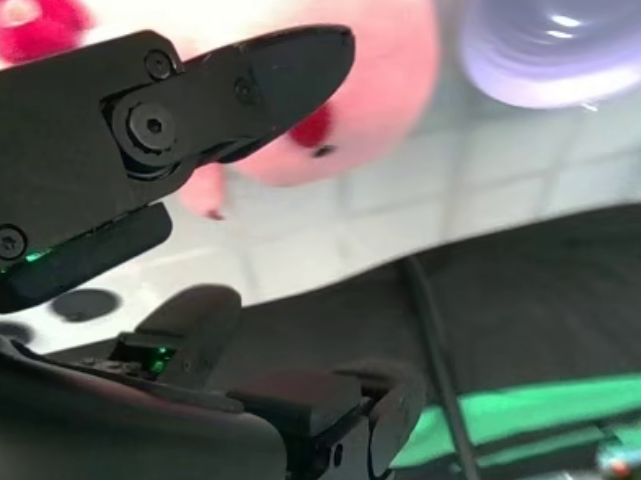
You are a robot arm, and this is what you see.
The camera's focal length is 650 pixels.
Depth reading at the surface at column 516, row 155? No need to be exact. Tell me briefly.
Its depth is about 50 centimeters.
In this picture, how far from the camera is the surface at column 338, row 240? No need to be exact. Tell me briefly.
Close to 55 centimeters.
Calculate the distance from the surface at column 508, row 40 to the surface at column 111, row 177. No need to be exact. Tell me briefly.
Just about 34 centimeters.
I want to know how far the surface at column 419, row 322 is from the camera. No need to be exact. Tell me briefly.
About 94 centimeters from the camera.
